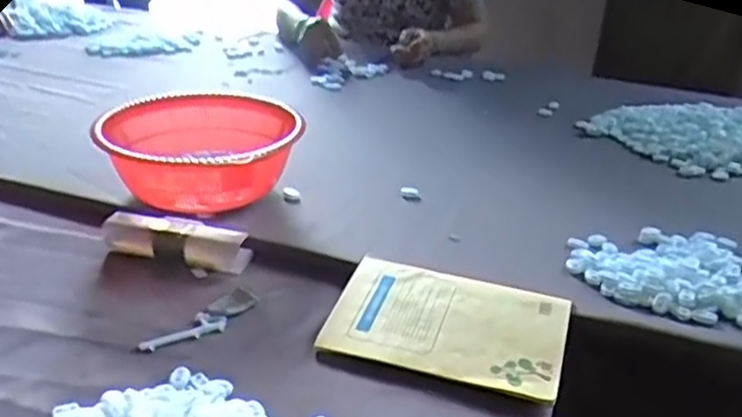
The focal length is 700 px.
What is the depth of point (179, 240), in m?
0.727
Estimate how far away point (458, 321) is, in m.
0.629
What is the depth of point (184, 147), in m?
0.768
